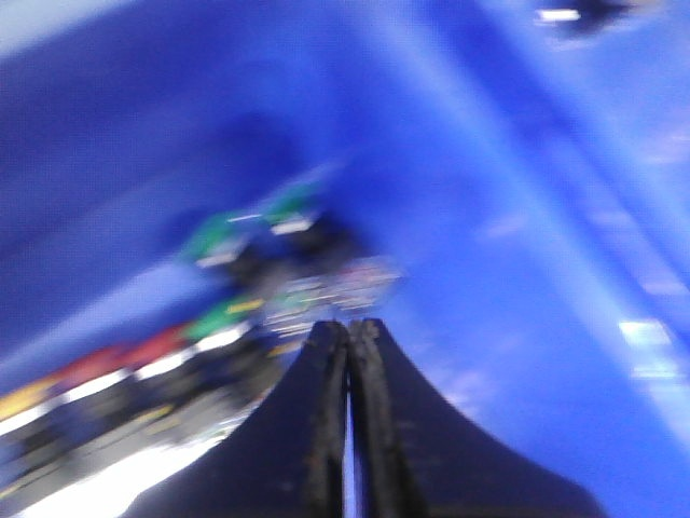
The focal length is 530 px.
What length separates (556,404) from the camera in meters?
0.252

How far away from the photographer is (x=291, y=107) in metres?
0.290

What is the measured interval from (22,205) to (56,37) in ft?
0.357

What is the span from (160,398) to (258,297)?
0.224ft

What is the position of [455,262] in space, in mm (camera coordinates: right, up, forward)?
(53, -13, 257)

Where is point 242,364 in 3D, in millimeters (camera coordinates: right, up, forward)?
(-54, -67, 273)

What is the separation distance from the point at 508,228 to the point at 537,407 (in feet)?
0.340

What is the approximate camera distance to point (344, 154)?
0.281 meters

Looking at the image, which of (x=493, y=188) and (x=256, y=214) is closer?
(x=493, y=188)

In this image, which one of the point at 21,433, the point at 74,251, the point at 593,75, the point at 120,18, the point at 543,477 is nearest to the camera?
the point at 543,477

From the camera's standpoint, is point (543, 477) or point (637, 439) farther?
point (637, 439)

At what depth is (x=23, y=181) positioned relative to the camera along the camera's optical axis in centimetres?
22.5

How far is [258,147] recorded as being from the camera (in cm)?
32.2

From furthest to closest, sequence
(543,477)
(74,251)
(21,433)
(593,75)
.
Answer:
(593,75) > (74,251) > (21,433) > (543,477)

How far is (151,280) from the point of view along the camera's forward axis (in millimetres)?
294

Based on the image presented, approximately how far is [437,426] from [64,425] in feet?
0.784

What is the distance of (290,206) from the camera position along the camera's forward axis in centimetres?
29.0

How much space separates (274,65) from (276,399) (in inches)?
8.40

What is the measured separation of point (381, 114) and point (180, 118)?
0.322ft

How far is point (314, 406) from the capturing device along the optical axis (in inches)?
3.10

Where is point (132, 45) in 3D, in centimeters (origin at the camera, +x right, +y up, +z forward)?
(-7.6, 6.7, 18.9)

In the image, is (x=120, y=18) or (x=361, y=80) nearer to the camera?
(x=120, y=18)

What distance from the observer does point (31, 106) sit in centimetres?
18.5
